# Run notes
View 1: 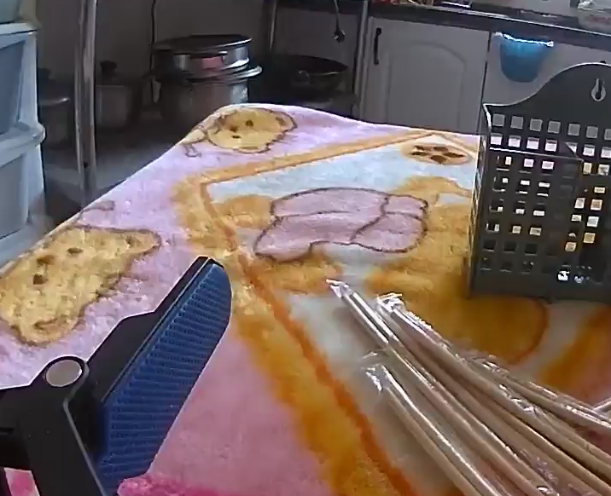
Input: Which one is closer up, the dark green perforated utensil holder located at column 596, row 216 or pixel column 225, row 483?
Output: Pixel column 225, row 483.
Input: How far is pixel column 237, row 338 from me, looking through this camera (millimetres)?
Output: 305 millimeters.
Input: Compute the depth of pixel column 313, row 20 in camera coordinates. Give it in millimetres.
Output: 1736 millimeters.
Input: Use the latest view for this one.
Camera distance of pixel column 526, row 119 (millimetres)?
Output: 350 millimeters.
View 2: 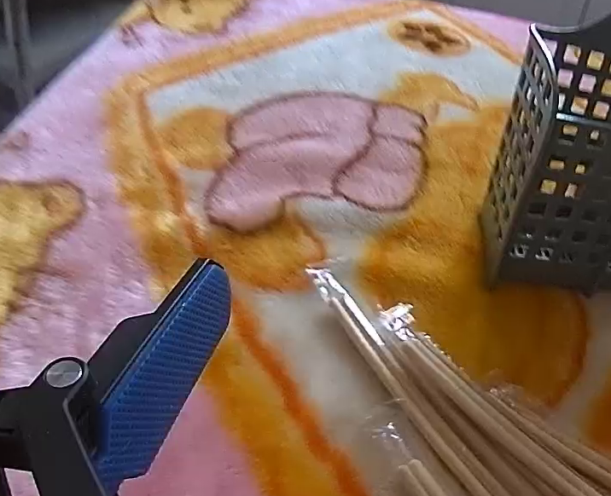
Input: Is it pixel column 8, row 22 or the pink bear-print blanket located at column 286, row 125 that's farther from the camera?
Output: Pixel column 8, row 22.
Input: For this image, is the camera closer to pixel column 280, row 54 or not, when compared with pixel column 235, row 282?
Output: No.
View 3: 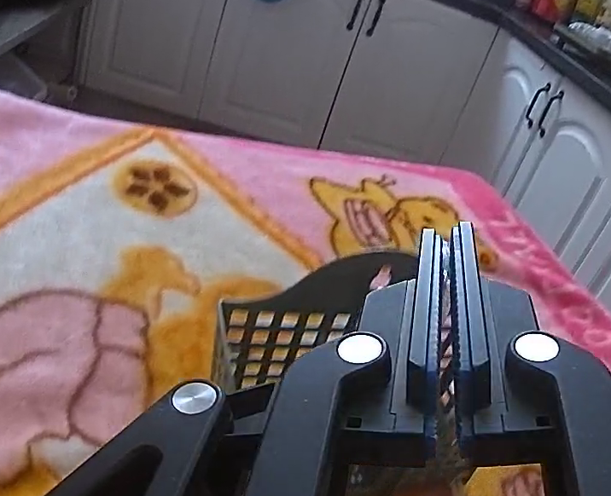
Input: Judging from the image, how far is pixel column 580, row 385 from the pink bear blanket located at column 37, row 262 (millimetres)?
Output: 424 millimeters.
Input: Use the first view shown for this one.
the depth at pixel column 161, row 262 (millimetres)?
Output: 375 millimeters.
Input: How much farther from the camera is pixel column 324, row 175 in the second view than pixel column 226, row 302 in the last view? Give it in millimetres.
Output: 51 millimeters.
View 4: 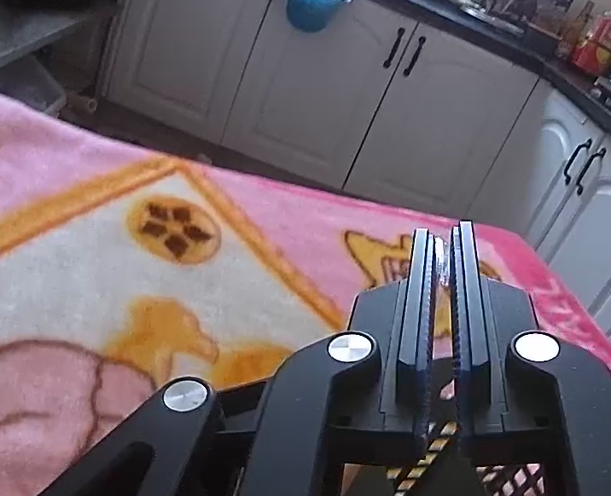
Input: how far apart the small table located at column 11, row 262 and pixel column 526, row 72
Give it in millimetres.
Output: 1439 millimeters.
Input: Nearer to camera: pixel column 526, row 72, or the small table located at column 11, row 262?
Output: The small table located at column 11, row 262.
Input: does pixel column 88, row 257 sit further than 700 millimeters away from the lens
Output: No.
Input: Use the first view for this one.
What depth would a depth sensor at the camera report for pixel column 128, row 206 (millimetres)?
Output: 453 millimeters.
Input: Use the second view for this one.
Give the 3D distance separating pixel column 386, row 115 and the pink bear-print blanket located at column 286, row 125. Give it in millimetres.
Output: 78 millimeters.
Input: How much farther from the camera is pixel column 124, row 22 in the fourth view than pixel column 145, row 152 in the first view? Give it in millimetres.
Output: 412 millimeters.
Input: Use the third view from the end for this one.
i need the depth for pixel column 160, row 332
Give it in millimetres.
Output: 92 millimeters.
